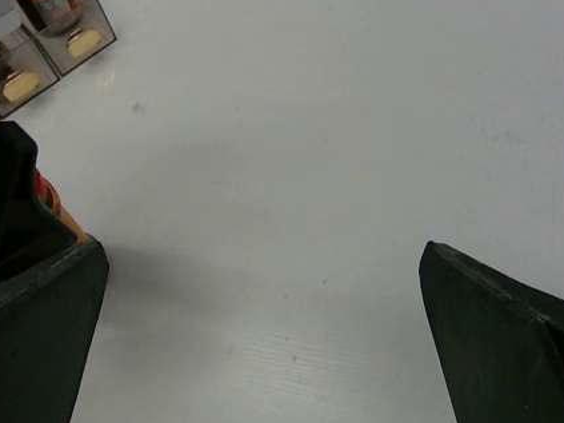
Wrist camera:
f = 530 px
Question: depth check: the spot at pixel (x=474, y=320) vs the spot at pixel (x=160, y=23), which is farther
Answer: the spot at pixel (x=160, y=23)

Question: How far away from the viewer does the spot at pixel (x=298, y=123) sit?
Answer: 52.0 cm

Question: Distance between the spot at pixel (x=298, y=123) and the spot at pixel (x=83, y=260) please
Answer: 40.7 cm

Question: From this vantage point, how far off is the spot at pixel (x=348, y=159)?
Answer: 49.7 cm

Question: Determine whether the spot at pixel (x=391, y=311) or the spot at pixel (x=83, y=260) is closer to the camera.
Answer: the spot at pixel (x=83, y=260)

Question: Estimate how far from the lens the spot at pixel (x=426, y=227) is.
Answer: 46.2 cm

